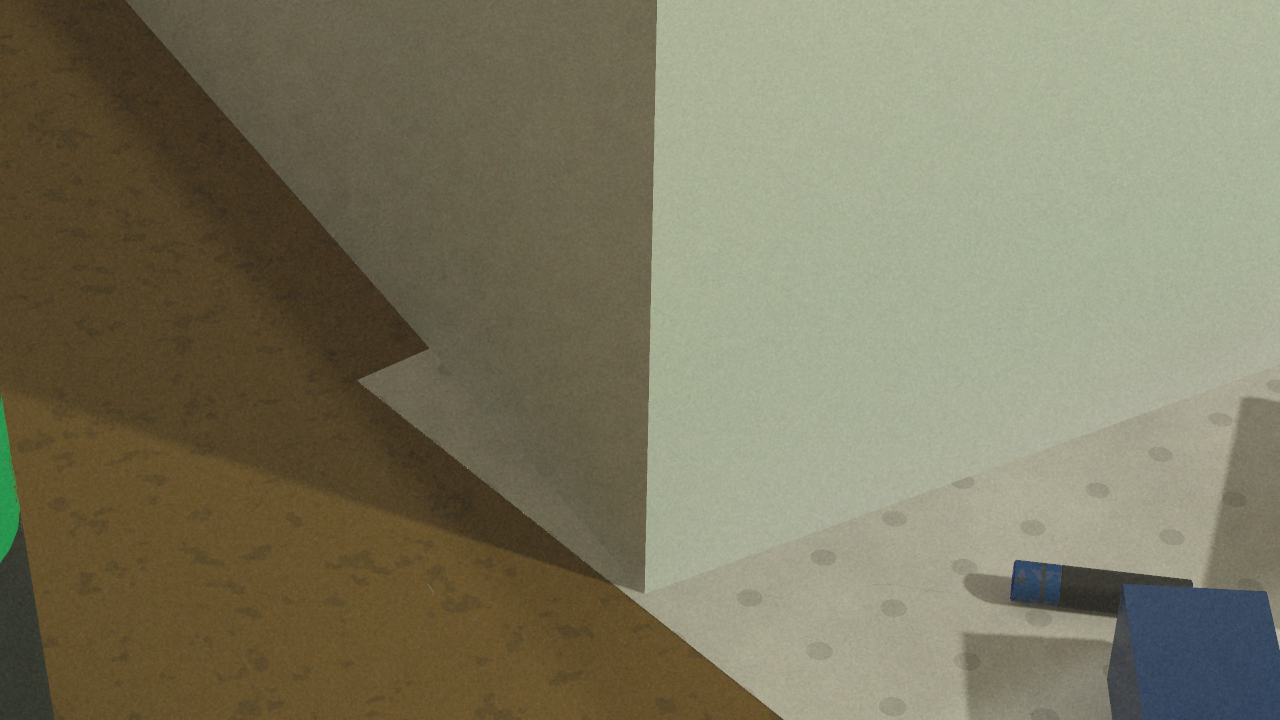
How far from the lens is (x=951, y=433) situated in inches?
25.45

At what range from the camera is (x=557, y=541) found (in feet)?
2.08

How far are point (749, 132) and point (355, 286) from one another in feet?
0.69

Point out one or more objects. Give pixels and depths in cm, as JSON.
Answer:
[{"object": "battery", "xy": [1077, 585], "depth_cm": 60.9}]

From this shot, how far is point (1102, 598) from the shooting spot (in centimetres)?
60.8

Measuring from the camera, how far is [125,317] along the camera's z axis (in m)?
0.72

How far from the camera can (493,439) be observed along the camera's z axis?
670mm

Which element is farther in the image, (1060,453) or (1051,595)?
(1060,453)

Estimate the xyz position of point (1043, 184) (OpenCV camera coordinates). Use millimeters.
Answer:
(101, -44, 615)

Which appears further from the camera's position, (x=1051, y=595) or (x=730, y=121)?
(x=1051, y=595)

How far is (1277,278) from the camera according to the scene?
68.4 centimetres

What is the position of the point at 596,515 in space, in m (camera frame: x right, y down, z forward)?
(-0.011, 0.040, 0.631)

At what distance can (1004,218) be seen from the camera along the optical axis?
2.015 ft

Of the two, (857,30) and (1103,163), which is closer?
(857,30)

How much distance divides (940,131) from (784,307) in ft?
0.18

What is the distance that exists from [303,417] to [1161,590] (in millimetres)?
241

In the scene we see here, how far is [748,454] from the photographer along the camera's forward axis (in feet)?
2.00

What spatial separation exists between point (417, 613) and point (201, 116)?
265 mm
